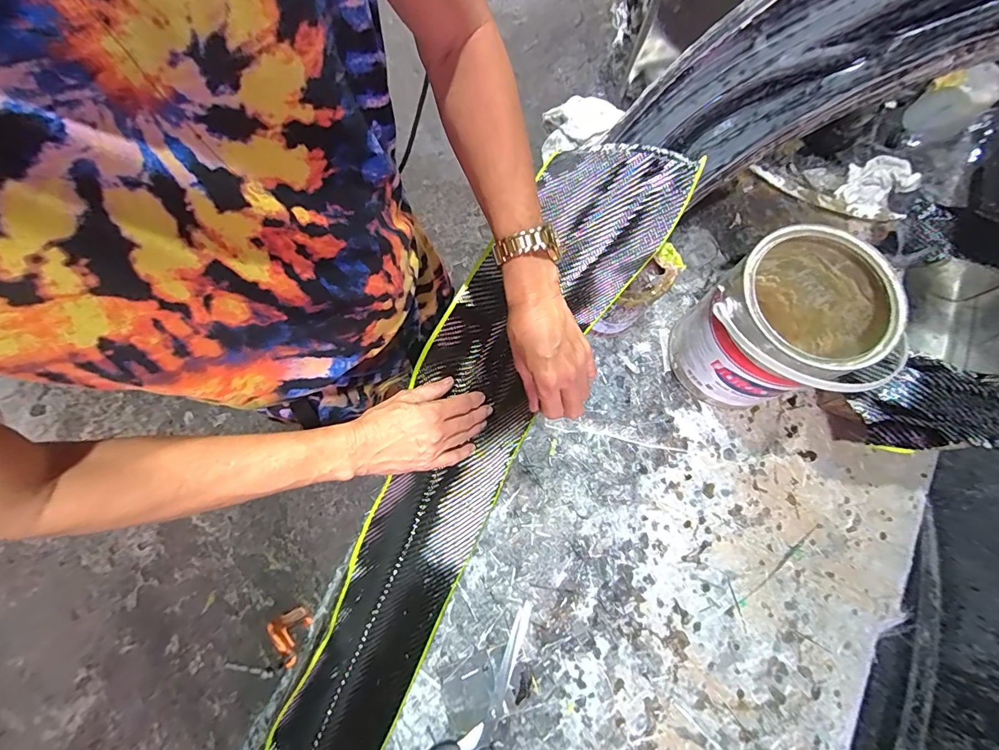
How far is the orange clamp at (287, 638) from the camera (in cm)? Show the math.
Endpoints: (271, 619), (293, 665)
Actual size ≈ 6.4 cm
Apparent size = sqrt((293 - 271)^2 + (665 - 619)^2) = 51 px
Focal length ≈ 430 px
Distance = focal length * actual size / apparent size = 430 * 6.4 / 51 = 54.0 cm
